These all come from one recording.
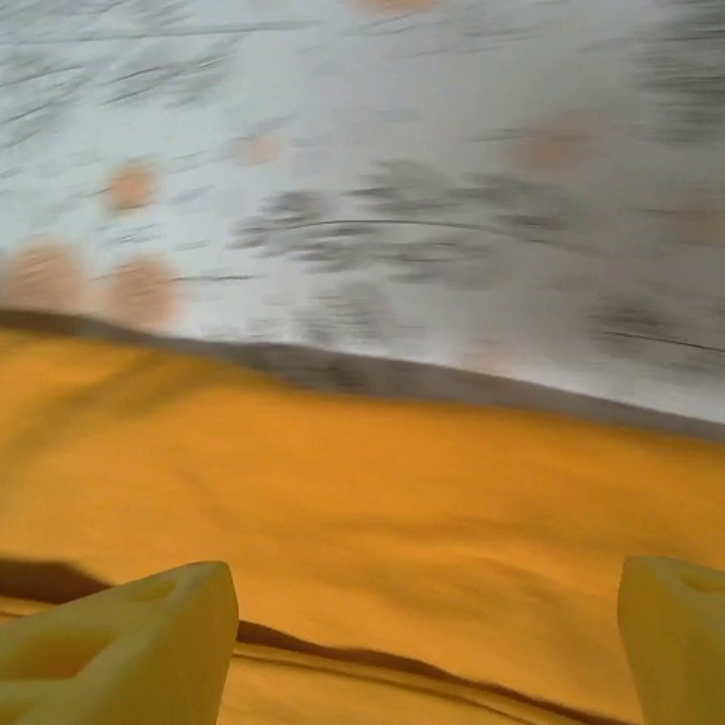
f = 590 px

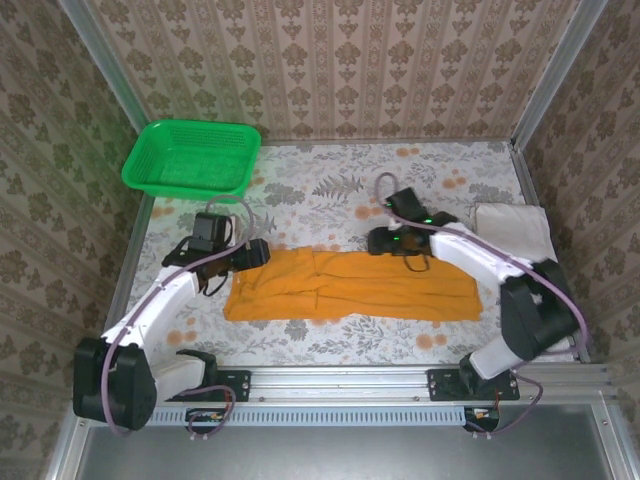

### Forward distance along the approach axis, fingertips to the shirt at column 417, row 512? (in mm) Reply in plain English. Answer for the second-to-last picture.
Around 65 mm to go.

